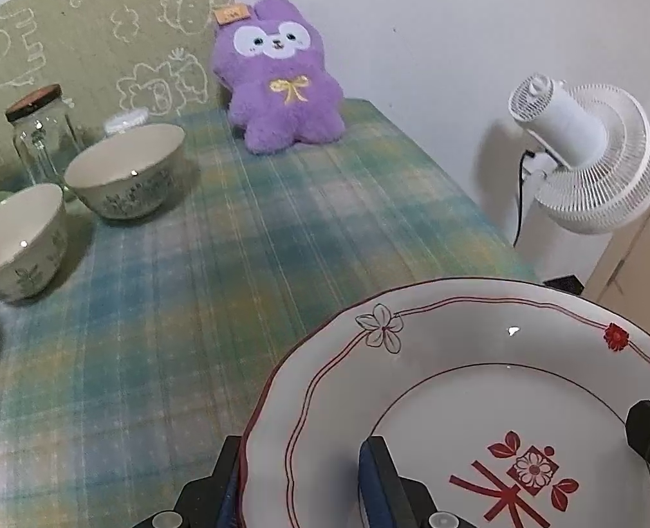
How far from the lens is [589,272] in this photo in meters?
1.184

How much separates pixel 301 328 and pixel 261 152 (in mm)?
253

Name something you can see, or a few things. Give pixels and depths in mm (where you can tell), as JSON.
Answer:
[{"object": "glass jar", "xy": [41, 133]}, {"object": "purple plush bunny", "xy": [282, 81], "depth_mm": 417}, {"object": "green plaid cloth", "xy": [183, 294], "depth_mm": 292}]

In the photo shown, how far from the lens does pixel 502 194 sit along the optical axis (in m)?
0.847

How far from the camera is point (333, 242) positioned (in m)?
0.331

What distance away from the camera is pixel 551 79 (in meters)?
0.478

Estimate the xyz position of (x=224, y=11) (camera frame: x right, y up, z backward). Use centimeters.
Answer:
(-11.9, 33.3, -42.4)

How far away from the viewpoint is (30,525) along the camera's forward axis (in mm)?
154

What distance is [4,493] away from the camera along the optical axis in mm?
166

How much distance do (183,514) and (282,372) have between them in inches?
2.38

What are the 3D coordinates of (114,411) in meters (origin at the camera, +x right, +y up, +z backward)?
(-0.138, -0.091, -0.219)

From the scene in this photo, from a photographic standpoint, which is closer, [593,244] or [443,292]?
[443,292]

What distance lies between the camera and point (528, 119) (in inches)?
20.24

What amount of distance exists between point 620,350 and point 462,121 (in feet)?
2.110

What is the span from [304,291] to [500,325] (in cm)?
16.2

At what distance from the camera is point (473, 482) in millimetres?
114

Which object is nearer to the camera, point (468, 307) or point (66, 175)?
point (468, 307)

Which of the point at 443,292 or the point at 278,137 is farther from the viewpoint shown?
the point at 278,137
